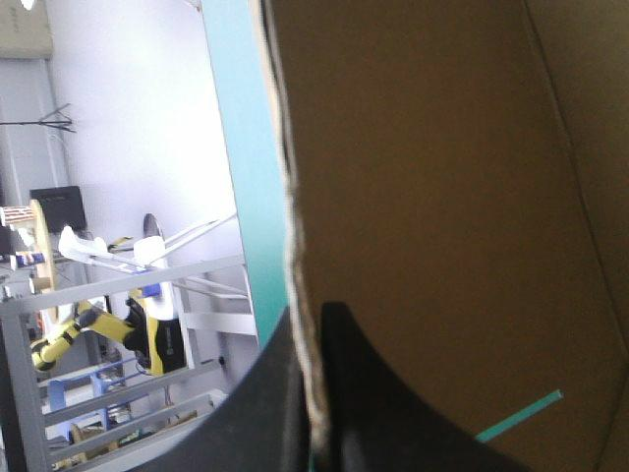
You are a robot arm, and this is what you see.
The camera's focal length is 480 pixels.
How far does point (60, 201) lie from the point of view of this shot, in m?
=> 4.139 m
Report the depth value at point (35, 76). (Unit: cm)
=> 440.3 cm
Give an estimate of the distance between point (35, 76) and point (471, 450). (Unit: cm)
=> 515.4 cm
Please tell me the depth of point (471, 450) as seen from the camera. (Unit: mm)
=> 61 mm
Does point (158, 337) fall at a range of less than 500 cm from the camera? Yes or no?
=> Yes
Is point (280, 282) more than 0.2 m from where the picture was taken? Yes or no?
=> Yes
